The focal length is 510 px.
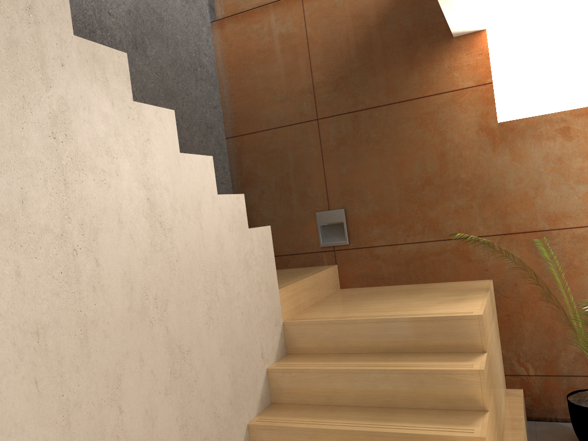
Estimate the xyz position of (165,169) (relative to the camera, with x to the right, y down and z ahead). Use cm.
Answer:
(-52, -21, 203)

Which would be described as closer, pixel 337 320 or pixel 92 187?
pixel 92 187

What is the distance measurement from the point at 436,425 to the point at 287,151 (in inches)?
90.8

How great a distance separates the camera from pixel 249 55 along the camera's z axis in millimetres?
3929

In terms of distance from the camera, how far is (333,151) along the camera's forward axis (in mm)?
3704

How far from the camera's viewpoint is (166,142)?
2065 millimetres

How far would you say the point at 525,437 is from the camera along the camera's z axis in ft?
9.31

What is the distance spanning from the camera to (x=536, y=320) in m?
3.23

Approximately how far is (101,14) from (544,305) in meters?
3.20

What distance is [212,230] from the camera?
2292mm

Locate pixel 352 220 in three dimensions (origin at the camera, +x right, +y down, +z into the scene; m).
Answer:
(0.42, 0.00, 3.68)

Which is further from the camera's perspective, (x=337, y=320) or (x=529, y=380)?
(x=529, y=380)

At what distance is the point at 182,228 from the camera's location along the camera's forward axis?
2.10 meters

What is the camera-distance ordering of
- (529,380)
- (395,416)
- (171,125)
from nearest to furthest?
(171,125), (395,416), (529,380)

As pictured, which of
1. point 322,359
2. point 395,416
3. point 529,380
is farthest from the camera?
point 529,380

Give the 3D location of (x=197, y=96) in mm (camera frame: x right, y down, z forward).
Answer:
(-714, -913, 3755)

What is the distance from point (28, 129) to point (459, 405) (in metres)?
1.99

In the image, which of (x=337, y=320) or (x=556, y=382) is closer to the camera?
(x=337, y=320)

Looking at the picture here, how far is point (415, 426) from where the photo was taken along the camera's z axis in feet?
6.96

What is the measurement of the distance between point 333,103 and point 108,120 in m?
2.18

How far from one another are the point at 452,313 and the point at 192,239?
4.33 feet

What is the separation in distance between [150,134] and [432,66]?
216 cm

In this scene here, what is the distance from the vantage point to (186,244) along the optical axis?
83.0 inches
